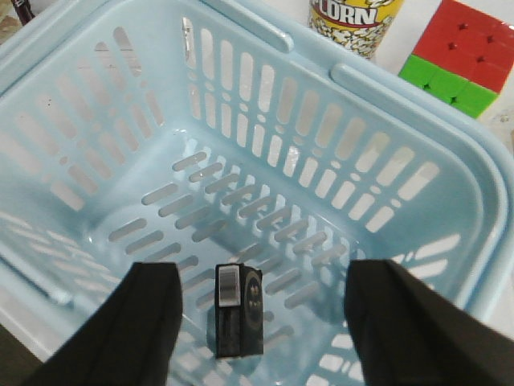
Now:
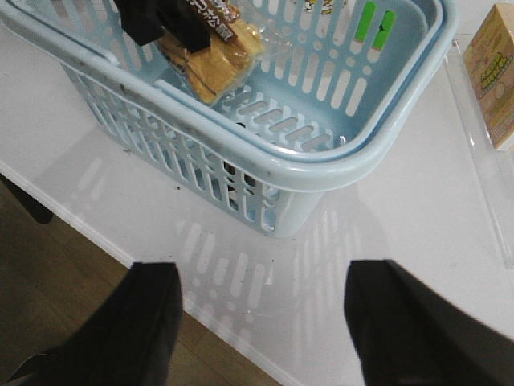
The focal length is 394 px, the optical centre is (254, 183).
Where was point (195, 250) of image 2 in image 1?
out of view
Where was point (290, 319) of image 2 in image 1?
out of view
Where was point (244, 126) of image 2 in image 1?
[245, 234]
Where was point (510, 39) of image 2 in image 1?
out of view
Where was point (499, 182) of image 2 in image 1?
out of view
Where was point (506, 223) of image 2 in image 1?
out of view
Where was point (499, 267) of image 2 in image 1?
out of view
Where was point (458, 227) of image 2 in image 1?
hidden
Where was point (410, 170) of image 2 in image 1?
hidden
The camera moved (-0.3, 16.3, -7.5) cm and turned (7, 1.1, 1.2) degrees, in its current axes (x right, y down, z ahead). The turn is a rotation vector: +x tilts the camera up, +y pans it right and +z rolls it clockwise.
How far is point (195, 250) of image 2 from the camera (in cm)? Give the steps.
Same point in image 1: out of view, so can't triangulate
Estimated depth ≈ 39.0 cm
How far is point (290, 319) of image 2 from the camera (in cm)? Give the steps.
Same point in image 1: out of view, so can't triangulate
Estimated depth ≈ 36.2 cm
